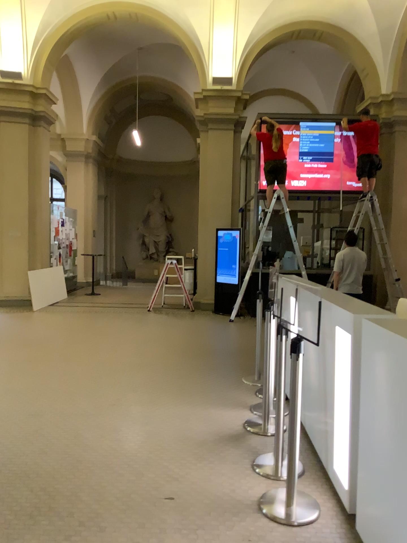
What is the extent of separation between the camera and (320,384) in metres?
3.03

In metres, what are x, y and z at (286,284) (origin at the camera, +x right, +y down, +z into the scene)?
(0.55, 0.10, 3.00)

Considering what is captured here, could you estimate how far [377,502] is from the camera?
2004 mm

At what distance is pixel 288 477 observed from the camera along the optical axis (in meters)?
2.47

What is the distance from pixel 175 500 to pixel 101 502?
426 mm

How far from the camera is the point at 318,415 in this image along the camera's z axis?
120 inches

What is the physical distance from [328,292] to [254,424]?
1355 millimetres

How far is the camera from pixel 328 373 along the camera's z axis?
111 inches

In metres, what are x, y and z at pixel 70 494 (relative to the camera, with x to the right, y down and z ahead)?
(-0.79, 1.33, 2.65)

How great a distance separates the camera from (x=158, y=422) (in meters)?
3.69

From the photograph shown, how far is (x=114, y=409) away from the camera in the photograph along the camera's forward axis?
395 cm

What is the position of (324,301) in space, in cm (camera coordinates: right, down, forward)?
(76, 20, 282)

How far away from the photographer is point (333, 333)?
273 centimetres

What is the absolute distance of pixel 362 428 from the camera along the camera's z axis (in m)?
2.17

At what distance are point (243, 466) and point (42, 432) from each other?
159 centimetres
